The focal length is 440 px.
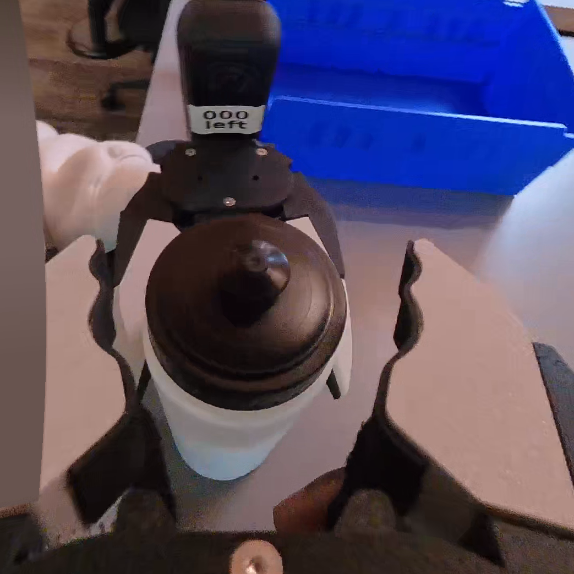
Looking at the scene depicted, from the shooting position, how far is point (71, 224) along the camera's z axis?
327 mm

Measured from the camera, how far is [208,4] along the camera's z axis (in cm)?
17.3

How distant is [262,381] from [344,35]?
0.50m

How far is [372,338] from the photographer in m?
0.38

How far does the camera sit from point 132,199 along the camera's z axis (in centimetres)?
22.4

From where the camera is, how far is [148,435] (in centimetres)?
30.6

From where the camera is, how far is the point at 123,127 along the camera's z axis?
1398mm

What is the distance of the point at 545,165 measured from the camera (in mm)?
426

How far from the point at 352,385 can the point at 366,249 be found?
131mm

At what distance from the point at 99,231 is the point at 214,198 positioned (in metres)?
0.14

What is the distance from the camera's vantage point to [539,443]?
0.240 feet

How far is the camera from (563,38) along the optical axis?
646mm

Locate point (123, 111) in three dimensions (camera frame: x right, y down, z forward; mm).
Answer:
(-557, -596, 1430)

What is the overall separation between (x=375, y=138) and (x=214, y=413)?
31.5 centimetres

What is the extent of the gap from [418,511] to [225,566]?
0.107 feet

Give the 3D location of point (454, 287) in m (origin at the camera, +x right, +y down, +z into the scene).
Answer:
(0.038, 0.000, 0.106)

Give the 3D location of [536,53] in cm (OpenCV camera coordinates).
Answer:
(25.8, -24.6, 47.2)

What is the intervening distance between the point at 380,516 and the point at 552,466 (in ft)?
0.09
